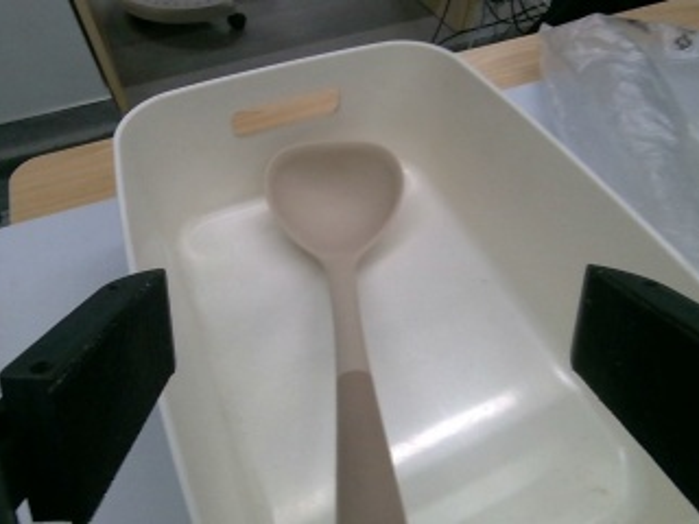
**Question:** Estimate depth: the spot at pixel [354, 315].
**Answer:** The depth is 22.0 centimeters.

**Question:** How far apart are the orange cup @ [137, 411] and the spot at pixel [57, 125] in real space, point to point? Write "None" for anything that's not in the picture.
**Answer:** None

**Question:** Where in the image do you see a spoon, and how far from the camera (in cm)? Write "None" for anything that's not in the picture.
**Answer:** [339, 208], 30.9 centimeters

